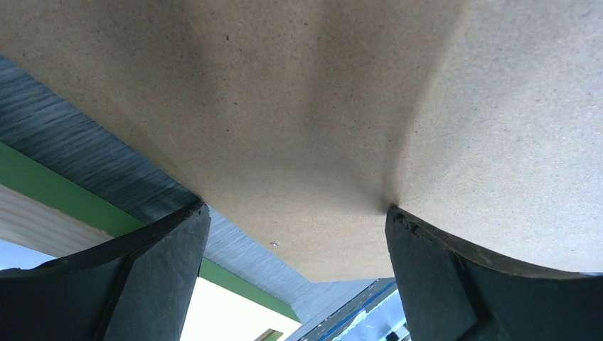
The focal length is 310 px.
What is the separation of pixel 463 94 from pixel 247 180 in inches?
3.41

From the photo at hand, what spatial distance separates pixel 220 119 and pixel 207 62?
0.87 inches

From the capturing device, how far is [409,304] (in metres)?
0.114

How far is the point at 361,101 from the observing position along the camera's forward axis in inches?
3.82

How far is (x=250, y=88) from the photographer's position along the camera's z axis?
9.1cm

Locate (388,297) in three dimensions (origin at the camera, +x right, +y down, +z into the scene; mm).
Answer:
(148, 215, 520)

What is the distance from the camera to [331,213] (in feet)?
0.517

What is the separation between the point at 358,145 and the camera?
0.375 ft

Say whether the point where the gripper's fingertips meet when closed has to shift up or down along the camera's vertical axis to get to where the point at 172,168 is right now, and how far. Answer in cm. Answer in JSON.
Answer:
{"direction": "up", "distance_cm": 2.0}

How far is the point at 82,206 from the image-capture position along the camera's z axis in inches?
4.19

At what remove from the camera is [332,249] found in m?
0.202

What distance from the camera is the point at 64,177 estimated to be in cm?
10.2

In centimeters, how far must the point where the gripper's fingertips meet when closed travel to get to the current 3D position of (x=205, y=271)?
6.5

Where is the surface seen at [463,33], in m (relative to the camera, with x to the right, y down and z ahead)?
(0.042, -0.036, 0.079)

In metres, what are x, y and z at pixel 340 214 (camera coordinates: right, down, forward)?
(0.020, 0.023, 0.160)

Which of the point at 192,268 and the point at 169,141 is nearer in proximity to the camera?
the point at 169,141

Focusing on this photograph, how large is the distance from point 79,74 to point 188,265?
0.255 ft

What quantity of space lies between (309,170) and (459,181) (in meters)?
0.067

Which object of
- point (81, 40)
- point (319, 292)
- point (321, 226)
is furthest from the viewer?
point (319, 292)

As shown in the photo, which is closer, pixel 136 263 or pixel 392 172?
pixel 136 263

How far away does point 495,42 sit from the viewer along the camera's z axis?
3.17 inches

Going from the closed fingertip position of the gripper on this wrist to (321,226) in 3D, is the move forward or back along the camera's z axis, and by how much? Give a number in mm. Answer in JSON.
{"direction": "forward", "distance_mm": 21}

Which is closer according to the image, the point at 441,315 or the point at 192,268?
the point at 441,315

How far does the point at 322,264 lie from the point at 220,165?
13.6 centimetres

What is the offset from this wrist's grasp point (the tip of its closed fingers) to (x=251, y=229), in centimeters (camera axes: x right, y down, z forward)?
(-2.5, 1.4, 2.2)

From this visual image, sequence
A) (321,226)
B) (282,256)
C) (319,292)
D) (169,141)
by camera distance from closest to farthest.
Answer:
1. (169,141)
2. (321,226)
3. (282,256)
4. (319,292)

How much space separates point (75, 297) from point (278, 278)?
0.194 meters
